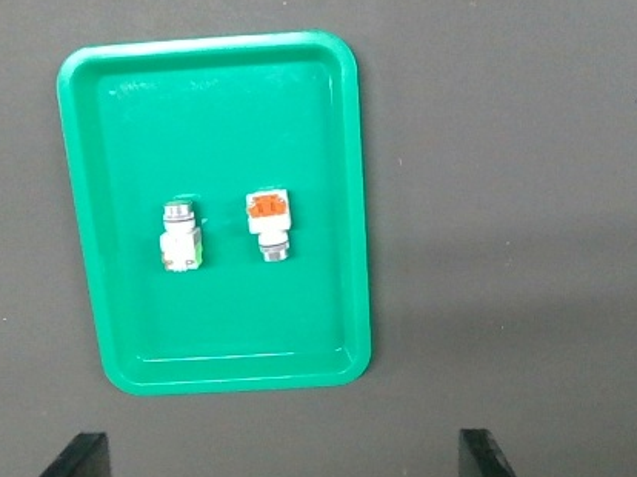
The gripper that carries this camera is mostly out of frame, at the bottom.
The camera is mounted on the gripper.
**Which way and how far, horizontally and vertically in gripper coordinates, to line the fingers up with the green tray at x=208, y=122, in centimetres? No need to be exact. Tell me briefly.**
Shift 10cm left and 14cm up.

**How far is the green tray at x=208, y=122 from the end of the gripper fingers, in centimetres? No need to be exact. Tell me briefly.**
The fingertips are 44cm from the green tray at x=208, y=122.

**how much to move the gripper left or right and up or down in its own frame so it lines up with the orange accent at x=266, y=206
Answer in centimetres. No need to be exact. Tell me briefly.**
Shift 4cm left and 6cm up.

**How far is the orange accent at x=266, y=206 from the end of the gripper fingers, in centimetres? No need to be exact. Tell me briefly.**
The fingertips are 39cm from the orange accent at x=266, y=206.

